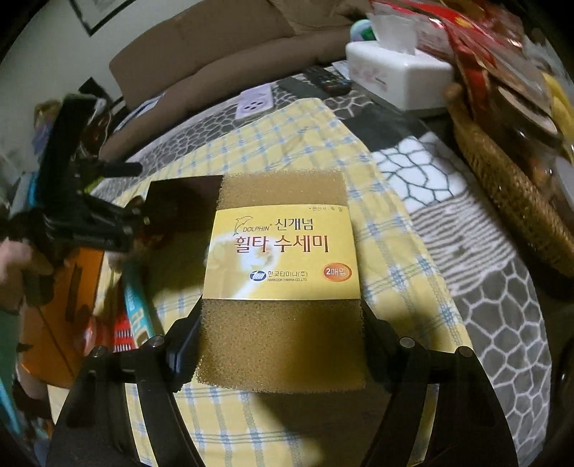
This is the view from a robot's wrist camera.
Q: Range to the spot at pixel (237,339)? Measure in mm.
A: The distance between the lens and the spot at pixel (237,339) is 86 mm.
Q: Looking at this photo, is the spot at pixel (253,289) or the spot at pixel (390,88) farther from where the picture was taken?
A: For the spot at pixel (253,289) versus the spot at pixel (390,88), the deeper object is the spot at pixel (390,88).
Q: Looking at this photo, is the spot at pixel (320,300) or the spot at pixel (241,99) farther from where the picture was taken?
A: When the spot at pixel (320,300) and the spot at pixel (241,99) are compared by camera distance, the farther is the spot at pixel (241,99).
Q: Can you tell me whether the spot at pixel (117,149) or the spot at pixel (339,393) is closer to the camera?
A: Checking the spot at pixel (117,149) against the spot at pixel (339,393), the one with less depth is the spot at pixel (339,393).
Q: Length of the straight line joining the spot at pixel (241,99) and the spot at pixel (339,393)? Measure in mm.
A: A straight line from the spot at pixel (241,99) to the spot at pixel (339,393) would be 525 mm long.
Q: Taking depth into account, what's the distance between the spot at pixel (253,289) and the spot at pixel (320,300)? Measure in mm.
A: In the real scene, the spot at pixel (253,289) and the spot at pixel (320,300) are separated by 29 mm, point to point.
